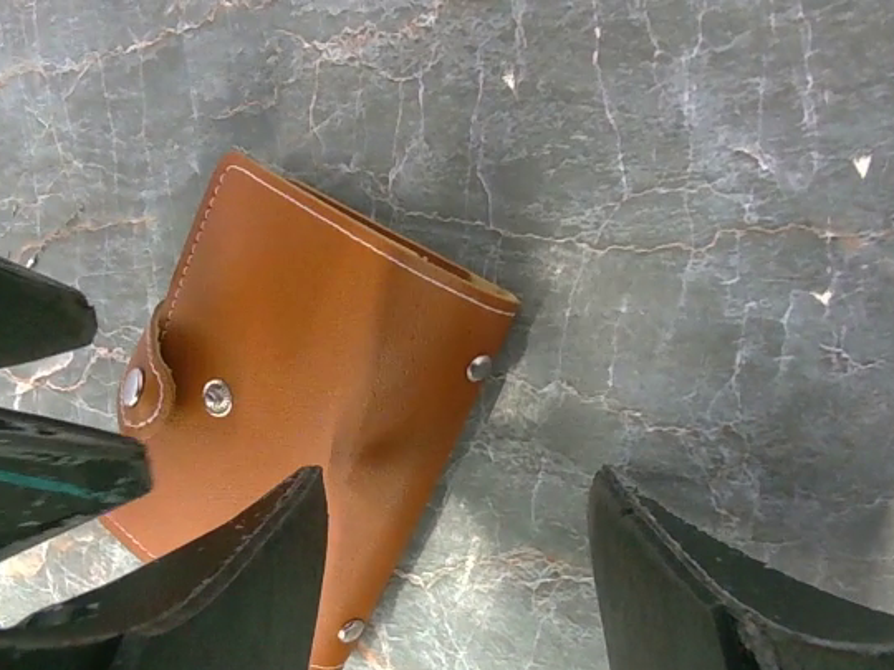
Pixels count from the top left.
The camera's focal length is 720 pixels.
Query: Tell me if the tool tip is pointed at the brown card holder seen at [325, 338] with no more than 1.5cm of miss.
Result: No
Query: What is the remaining forward travel for the fingers to reach the brown card holder?
Result: Roughly 2.7cm.
